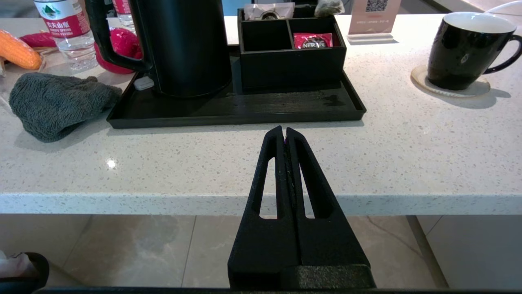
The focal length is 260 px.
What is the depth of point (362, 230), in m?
1.159
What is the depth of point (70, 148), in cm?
33.5
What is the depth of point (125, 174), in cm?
30.5
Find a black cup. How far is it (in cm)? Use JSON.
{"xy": [461, 49], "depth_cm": 38.0}
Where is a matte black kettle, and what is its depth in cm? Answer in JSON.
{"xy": [187, 45], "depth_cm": 35.8}
